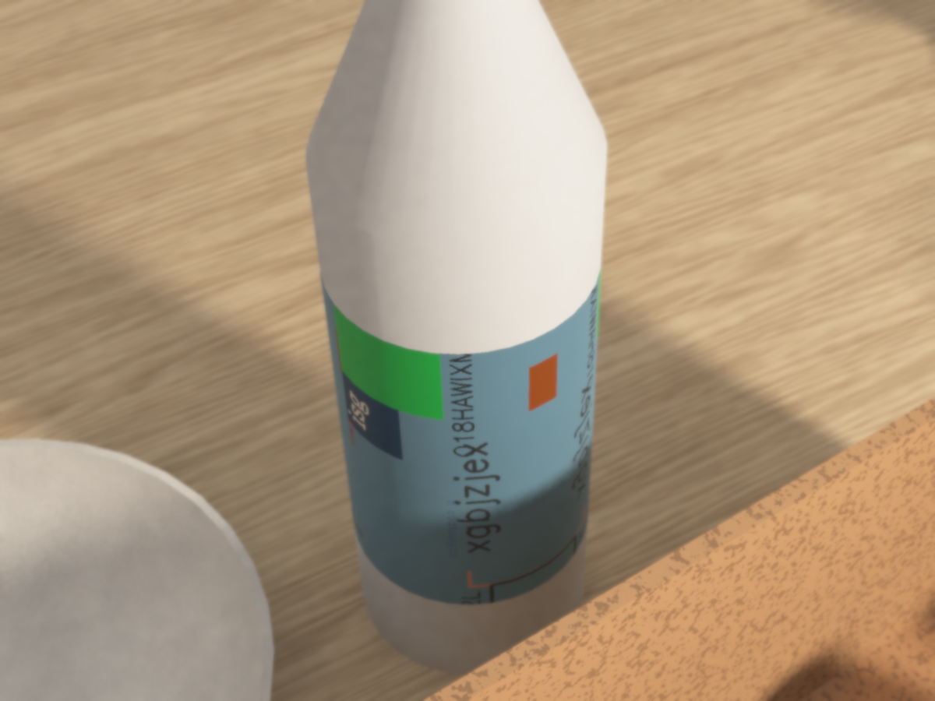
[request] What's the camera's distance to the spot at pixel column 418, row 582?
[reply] Looks like 0.446 meters.
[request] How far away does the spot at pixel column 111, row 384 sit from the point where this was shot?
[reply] Somewhere near 0.572 meters.
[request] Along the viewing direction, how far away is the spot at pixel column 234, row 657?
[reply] About 0.453 meters from the camera.
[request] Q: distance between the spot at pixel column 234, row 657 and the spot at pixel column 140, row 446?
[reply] Just about 0.123 meters.
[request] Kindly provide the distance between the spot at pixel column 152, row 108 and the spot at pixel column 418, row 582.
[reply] Looks like 0.340 meters.
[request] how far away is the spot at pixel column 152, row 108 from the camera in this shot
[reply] Approximately 0.697 meters.
